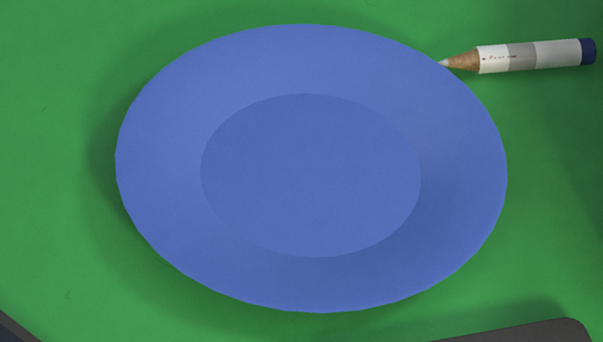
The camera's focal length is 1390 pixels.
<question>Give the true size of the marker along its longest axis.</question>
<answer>Probably 96mm.</answer>
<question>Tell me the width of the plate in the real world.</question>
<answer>I'd say 214mm.</answer>
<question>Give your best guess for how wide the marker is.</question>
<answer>Approximately 16mm.</answer>
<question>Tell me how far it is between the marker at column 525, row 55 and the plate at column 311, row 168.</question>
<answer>About 156mm, straight-line.</answer>
